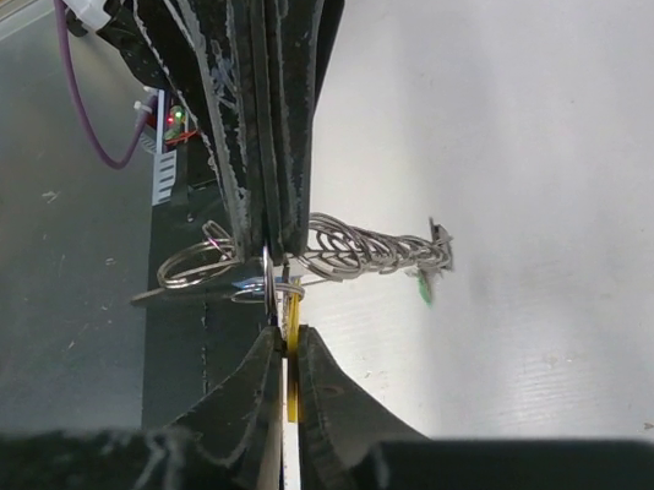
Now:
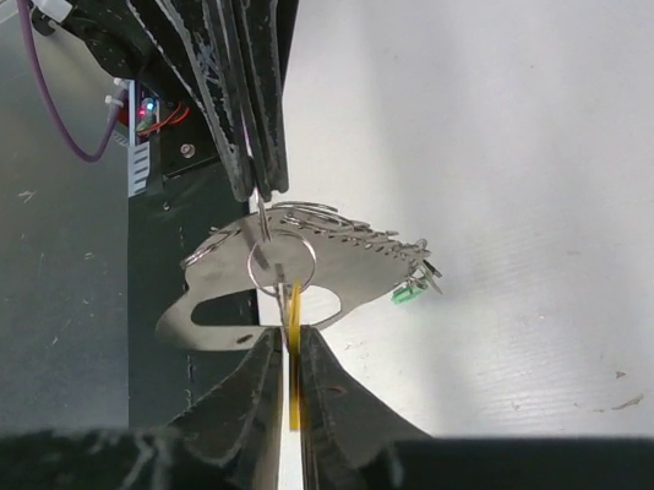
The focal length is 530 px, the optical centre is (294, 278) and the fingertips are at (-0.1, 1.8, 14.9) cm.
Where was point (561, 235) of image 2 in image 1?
[594, 274]
